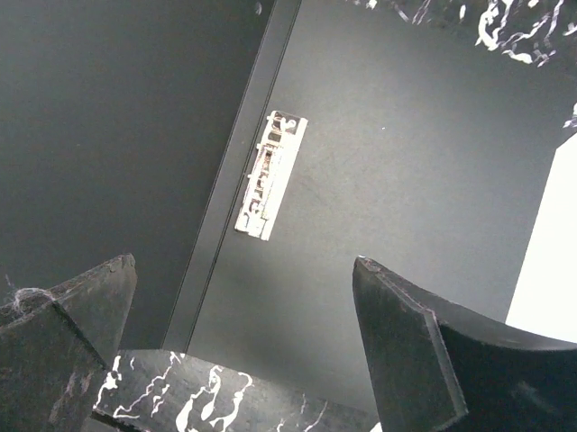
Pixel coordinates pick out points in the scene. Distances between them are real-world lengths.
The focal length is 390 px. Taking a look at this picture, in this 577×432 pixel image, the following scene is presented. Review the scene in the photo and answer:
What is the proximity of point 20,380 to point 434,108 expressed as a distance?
321mm

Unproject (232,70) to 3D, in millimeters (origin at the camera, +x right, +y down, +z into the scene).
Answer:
(-45, -114, 305)

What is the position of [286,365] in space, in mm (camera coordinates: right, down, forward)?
(-2, 117, 303)

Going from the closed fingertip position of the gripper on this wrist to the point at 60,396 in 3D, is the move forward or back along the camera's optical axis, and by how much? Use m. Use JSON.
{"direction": "back", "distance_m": 0.059}

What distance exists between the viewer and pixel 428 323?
8.5 cm

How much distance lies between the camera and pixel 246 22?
308mm

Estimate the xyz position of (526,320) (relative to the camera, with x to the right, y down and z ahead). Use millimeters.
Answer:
(188, 83, 320)

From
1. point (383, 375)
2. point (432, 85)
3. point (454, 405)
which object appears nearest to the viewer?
point (454, 405)

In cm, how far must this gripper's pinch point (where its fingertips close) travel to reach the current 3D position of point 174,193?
17.0

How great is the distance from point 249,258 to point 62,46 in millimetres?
223

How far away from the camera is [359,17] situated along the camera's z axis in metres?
0.318

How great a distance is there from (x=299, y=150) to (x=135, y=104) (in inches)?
5.25

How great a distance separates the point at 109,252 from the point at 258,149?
14.0 cm

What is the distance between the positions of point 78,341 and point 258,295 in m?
0.208

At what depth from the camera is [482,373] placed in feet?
0.213

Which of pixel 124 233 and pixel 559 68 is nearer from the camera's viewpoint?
pixel 124 233

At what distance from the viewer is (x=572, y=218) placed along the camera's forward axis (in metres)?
0.327

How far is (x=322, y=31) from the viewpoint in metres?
0.314

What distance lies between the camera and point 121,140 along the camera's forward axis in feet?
0.973

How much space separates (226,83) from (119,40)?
9.1 centimetres

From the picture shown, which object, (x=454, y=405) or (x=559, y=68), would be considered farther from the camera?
(x=559, y=68)

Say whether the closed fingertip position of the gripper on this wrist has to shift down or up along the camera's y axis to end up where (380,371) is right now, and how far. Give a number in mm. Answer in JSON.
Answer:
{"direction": "down", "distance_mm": 27}

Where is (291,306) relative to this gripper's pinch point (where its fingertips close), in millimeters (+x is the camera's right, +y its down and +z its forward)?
(20, 51, 156)

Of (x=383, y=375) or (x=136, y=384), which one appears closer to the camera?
(x=383, y=375)

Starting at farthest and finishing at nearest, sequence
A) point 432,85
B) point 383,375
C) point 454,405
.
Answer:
point 432,85 > point 383,375 > point 454,405

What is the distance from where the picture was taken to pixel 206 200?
0.301 m

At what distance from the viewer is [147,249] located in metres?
0.296
